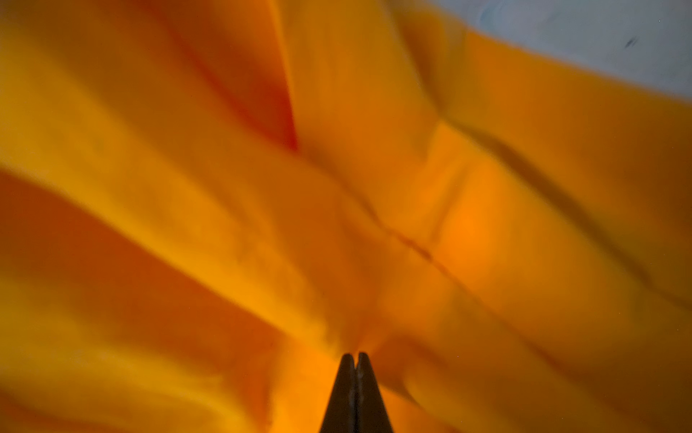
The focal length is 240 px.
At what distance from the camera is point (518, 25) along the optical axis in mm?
159

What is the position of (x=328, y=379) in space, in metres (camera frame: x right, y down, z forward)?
(-0.013, 0.083, 0.139)

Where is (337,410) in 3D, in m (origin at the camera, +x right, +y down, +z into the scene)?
(-0.004, 0.047, 0.066)

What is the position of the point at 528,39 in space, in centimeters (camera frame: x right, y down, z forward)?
(11.2, -10.9, 15.4)

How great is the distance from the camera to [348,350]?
0.131 meters

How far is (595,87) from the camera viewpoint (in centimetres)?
13.2

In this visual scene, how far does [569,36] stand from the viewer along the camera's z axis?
0.477 ft

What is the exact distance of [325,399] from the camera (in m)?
0.138

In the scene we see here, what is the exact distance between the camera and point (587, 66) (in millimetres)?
137

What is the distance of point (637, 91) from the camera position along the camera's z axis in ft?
0.410

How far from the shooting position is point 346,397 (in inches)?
2.78

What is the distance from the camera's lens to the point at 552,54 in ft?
0.479
